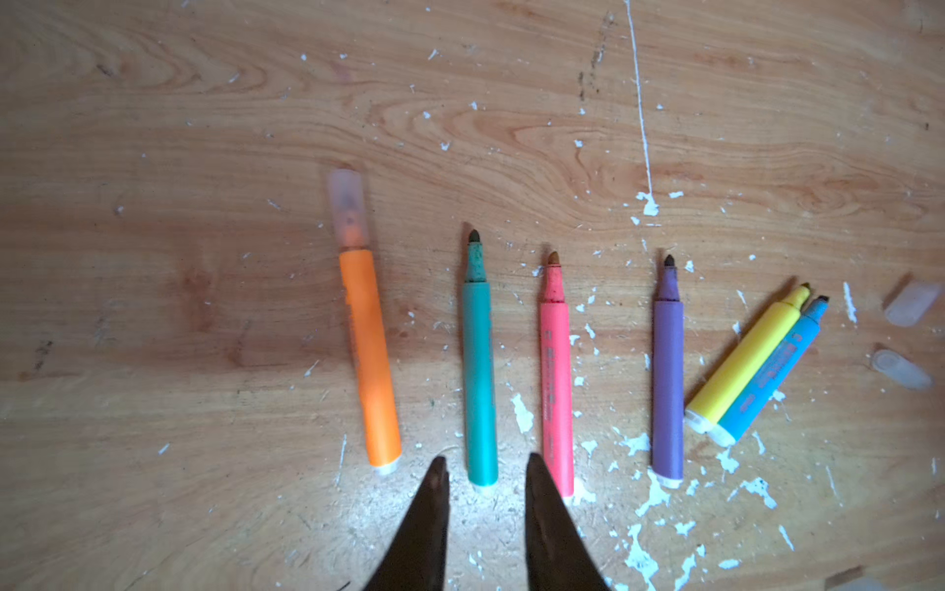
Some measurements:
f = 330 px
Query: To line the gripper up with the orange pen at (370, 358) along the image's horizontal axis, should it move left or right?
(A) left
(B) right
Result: A
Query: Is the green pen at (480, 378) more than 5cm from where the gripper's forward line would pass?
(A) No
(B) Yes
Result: A
